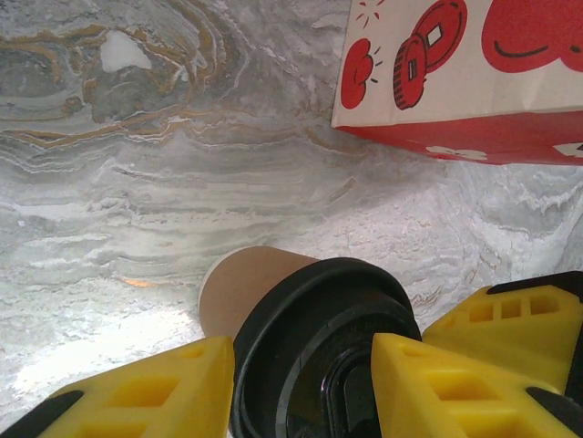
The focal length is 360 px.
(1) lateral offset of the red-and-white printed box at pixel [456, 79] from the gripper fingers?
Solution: Approximately 2.7 inches right.
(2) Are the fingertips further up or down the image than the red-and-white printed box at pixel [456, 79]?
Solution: The fingertips are further down in the image.
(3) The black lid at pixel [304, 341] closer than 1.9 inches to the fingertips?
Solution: yep
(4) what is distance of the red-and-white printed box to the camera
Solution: 6.1 inches or so.
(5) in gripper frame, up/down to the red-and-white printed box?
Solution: That's 2.4 inches up, gripper frame.
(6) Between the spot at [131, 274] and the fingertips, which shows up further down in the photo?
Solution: In the photo, the fingertips appear further down.
